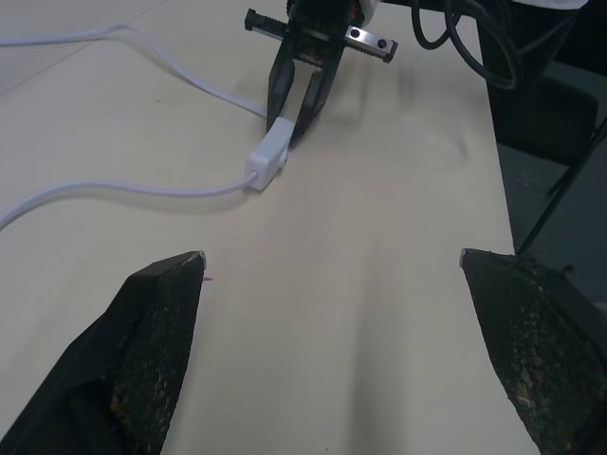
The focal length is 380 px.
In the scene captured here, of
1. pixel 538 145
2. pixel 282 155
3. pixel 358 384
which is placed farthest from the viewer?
pixel 538 145

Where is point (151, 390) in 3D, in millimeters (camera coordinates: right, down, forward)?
(-28, 29, 67)

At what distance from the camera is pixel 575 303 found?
0.065 meters

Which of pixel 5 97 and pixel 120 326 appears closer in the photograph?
pixel 120 326

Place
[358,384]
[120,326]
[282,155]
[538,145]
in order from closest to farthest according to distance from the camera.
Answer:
1. [120,326]
2. [358,384]
3. [282,155]
4. [538,145]

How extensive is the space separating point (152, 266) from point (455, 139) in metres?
0.301

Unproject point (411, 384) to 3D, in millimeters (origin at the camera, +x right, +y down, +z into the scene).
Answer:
(52, 75, 178)

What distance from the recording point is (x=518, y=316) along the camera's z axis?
0.074 meters

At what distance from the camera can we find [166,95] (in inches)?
12.37

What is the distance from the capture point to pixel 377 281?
21.5cm

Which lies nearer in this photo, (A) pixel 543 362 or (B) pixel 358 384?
(A) pixel 543 362

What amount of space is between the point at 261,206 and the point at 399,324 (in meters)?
0.114

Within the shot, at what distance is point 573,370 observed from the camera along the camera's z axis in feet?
0.202

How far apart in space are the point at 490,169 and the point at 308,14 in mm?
183

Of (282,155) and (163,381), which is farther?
(282,155)

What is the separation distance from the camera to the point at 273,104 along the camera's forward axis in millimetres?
275

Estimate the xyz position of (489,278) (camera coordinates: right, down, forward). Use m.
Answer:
(0.043, 0.011, 0.086)

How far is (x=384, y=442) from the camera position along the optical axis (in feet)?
0.531

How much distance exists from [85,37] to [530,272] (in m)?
0.443

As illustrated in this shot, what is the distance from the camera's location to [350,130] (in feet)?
1.022

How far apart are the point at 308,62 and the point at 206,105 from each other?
0.307ft

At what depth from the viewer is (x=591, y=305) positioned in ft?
0.213

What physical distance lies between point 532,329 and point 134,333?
0.238ft
